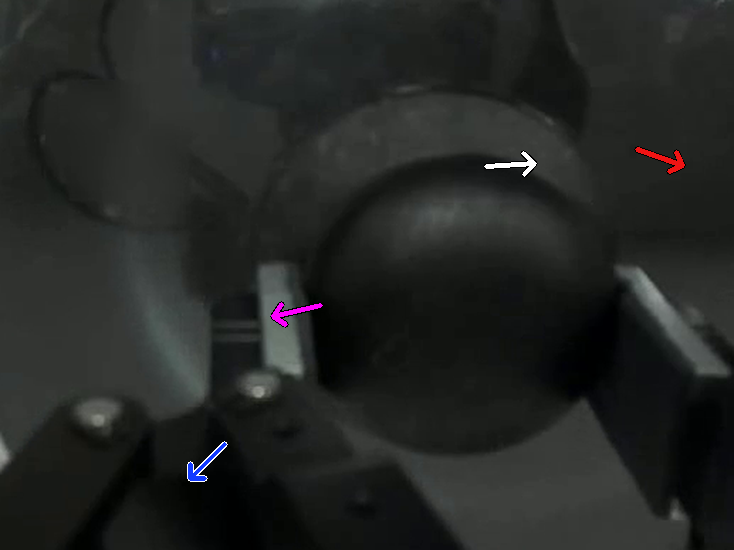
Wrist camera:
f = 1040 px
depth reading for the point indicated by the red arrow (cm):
20.7
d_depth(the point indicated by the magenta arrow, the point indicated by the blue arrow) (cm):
3.1
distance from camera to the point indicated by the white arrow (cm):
16.6
